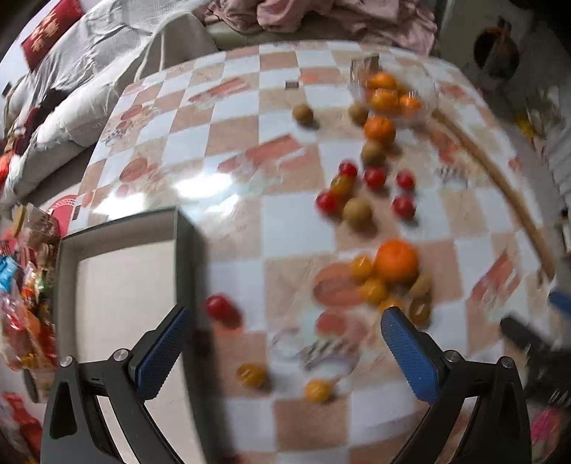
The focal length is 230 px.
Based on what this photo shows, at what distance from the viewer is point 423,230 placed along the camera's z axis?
184 mm

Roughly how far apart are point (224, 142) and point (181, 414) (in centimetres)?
28.0

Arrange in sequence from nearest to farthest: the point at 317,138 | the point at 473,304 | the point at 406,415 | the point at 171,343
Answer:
the point at 171,343
the point at 406,415
the point at 473,304
the point at 317,138

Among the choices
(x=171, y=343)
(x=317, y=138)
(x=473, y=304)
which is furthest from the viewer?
(x=317, y=138)

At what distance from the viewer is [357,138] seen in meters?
0.23

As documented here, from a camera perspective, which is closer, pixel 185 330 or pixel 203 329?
pixel 185 330

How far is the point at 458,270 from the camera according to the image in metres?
0.17

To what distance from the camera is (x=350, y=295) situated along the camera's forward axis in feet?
0.55

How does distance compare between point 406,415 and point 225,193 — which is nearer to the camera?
point 406,415

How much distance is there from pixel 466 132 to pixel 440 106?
0.06 metres

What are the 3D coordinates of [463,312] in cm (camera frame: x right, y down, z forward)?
(16.3, 7.1, 15.0)

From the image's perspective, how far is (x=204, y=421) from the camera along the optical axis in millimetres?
129

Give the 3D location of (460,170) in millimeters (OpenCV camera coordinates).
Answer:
(216, -80, 211)

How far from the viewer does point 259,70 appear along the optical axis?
0.31 metres

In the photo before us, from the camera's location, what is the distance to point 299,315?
0.538 ft

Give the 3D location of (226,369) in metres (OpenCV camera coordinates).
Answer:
(-0.046, 0.107, 0.149)

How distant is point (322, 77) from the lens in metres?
0.29

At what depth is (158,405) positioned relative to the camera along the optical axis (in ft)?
0.42

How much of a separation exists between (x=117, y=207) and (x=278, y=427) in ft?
0.94

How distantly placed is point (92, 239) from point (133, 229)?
0.252 ft

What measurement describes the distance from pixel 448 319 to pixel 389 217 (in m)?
0.11

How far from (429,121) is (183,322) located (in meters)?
0.36
